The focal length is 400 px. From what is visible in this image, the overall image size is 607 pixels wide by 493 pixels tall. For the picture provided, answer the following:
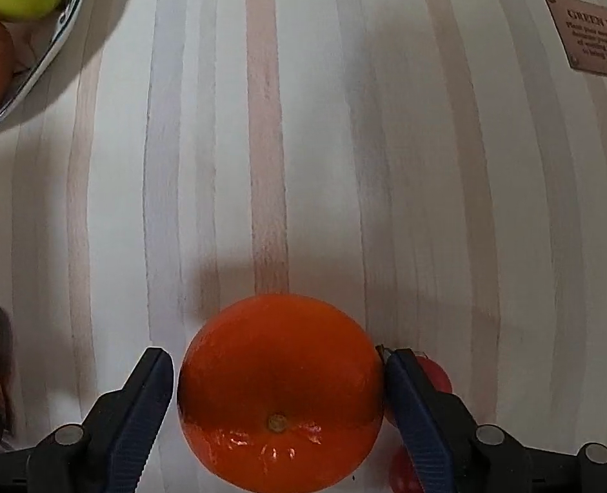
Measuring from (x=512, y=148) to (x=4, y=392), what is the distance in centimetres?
26.5

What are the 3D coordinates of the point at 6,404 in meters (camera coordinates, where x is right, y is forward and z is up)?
(-0.151, 0.151, -0.081)

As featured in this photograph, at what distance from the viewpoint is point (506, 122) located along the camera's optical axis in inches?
5.78

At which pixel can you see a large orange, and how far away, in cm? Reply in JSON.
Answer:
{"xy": [280, 407], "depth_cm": 9.3}

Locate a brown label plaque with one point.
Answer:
[602, 37]

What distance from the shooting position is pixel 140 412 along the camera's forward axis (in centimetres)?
8.0

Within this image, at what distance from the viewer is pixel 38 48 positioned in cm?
15.3

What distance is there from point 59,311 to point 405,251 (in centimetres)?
14.8

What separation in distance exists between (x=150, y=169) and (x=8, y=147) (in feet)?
0.297

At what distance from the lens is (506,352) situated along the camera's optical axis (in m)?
0.141

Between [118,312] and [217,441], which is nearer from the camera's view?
[217,441]

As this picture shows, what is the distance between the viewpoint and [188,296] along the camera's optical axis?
149 millimetres

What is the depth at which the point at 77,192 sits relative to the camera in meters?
0.155

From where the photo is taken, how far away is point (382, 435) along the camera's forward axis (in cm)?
14.1

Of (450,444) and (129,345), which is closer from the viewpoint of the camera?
(450,444)

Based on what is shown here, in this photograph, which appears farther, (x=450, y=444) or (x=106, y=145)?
(x=106, y=145)

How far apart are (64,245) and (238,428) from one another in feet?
0.386

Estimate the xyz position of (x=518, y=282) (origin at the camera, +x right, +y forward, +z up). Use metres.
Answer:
(0.086, 0.142, -0.014)

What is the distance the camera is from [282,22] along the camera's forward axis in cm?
15.4
